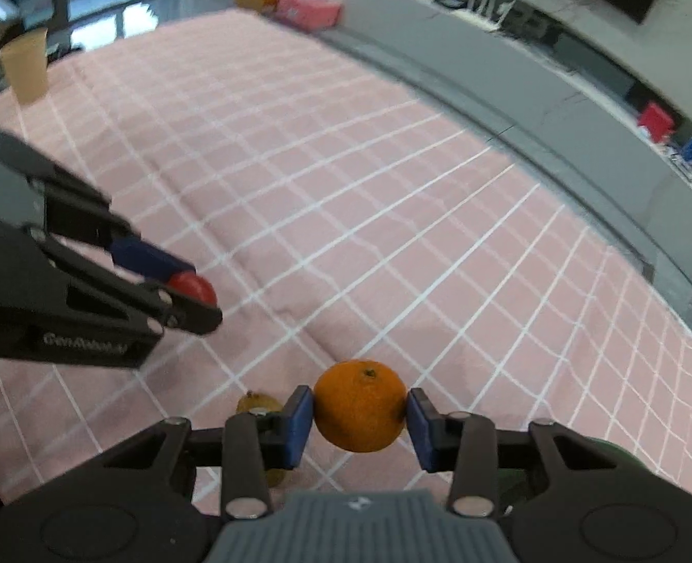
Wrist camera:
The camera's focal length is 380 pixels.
Tell me how far into the scene point x=159, y=189 sits, measured from the camera. Answer in centimeters.
=> Roughly 29.5 cm.
Point x=620, y=37 is how far from the camera? Answer in centimeters.
=> I'd say 103.1 cm.
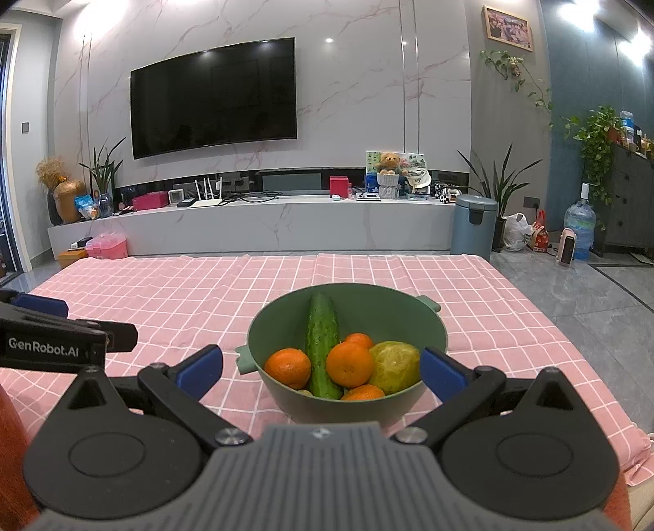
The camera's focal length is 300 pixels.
Tell me how far into the scene point x=349, y=240 sits, measured from the camera. Answer in centimeters.
=> Roughly 184.6 cm.
Point x=438, y=119 is how far from the camera? Answer in centimeters.
=> I'd say 172.4 cm.
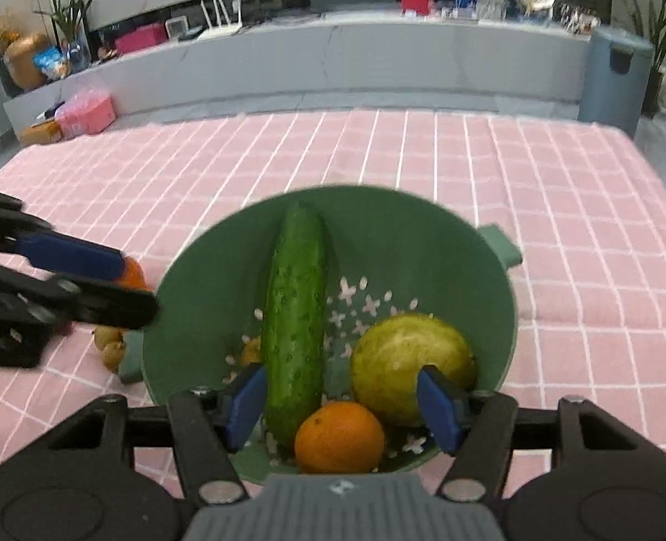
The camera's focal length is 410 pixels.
Tell me how far into the scene point x=368, y=83 sits, measured from the camera. Answer in centimeters.
=> Roughly 158.4 cm.
Point x=261, y=235 is how far from the camera? Answer in centimeters.
=> I'd say 27.2 cm.
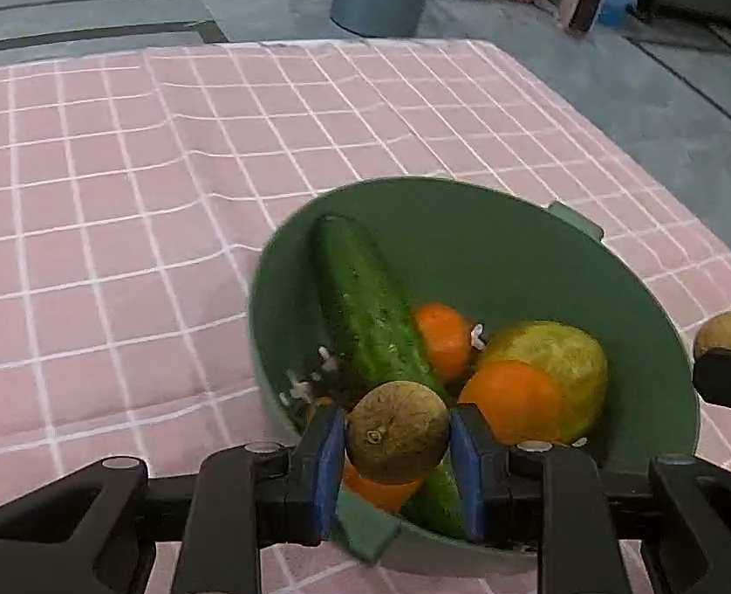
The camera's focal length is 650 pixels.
Tell me how far into the scene point x=148, y=150 sits, measured from the camera. Answer in centimeters.
=> Roughly 41.9 cm.
Point x=483, y=519 is how far from the camera? Answer in centimeters.
=> I'd say 11.0 cm.
